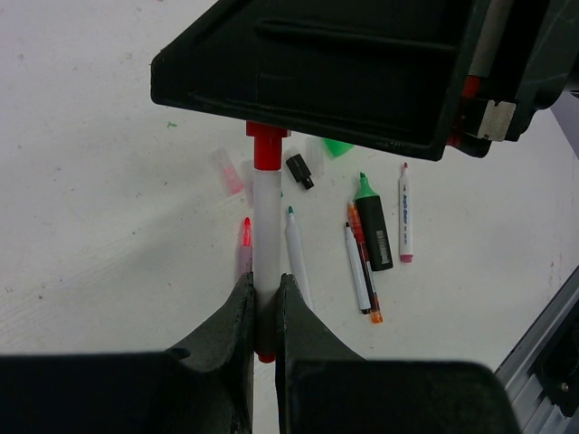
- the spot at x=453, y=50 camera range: 0.076 m
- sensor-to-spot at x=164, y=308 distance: 0.261 m
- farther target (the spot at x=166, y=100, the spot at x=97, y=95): the spot at x=97, y=95
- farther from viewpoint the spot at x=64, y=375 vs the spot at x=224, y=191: the spot at x=224, y=191
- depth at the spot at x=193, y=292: 0.273 m
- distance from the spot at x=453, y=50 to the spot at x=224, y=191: 0.245 m
